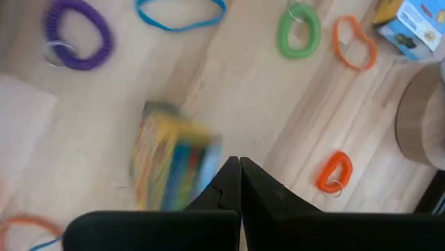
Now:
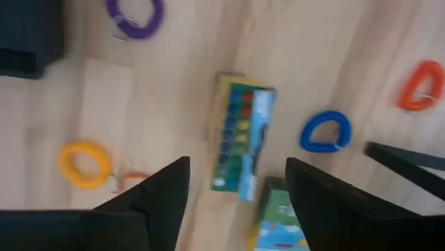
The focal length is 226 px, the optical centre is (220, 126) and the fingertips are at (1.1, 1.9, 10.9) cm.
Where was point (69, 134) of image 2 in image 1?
out of view
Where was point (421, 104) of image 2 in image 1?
[332, 187]
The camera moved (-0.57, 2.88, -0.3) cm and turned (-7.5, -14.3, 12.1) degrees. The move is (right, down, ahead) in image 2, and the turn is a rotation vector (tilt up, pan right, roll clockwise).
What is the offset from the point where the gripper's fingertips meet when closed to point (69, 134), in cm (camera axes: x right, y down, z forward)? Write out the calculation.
Same point in image 1: out of view, so can't triangulate
Depth: about 22.6 cm
Right of the camera: about -15.3 cm
Down from the camera: about 0.8 cm
Offset = (right, down, depth) - fingertips = (-15.3, 0.8, 22.6) - (1.1, 1.9, 10.9) = (-16.4, -1.1, 11.7) cm
Would the fingertips close on that exact spot? no
